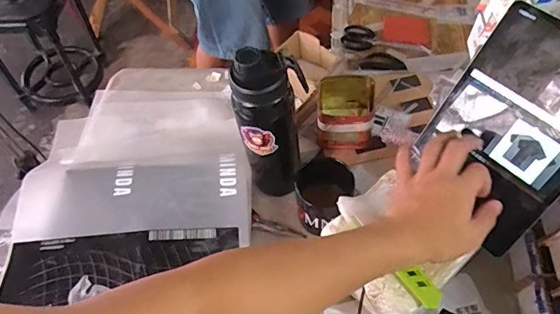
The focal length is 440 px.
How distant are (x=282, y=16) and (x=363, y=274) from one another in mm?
1187

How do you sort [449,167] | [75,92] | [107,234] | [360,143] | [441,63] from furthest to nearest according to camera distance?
[75,92] → [441,63] → [360,143] → [107,234] → [449,167]

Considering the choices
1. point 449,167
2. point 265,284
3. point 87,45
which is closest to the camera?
point 265,284

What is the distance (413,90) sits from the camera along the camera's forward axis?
30.98 inches

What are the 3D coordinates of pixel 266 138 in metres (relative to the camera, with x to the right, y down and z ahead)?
(-0.017, -0.024, 0.550)

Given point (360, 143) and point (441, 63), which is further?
point (441, 63)

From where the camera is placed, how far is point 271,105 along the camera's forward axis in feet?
1.68

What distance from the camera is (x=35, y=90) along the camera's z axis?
1.83 meters

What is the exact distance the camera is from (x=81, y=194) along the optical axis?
620 millimetres

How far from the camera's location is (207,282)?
0.35 metres

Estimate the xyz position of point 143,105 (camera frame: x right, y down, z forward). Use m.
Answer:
(-0.251, -0.094, 0.808)

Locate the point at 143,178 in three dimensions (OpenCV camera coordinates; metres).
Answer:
(-0.198, 0.032, 0.639)

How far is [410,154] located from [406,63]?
0.41 meters

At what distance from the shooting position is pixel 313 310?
0.39 m

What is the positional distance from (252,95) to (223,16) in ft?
2.85

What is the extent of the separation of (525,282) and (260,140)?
0.38 meters

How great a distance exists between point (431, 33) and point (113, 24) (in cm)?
183.4

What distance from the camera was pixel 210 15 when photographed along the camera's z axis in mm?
1285

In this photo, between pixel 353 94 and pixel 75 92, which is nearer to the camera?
pixel 353 94

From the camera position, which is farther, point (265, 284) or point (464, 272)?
point (464, 272)

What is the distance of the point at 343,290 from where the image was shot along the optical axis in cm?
40.5

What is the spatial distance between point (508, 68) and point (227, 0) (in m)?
0.91

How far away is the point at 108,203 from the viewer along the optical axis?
612 millimetres
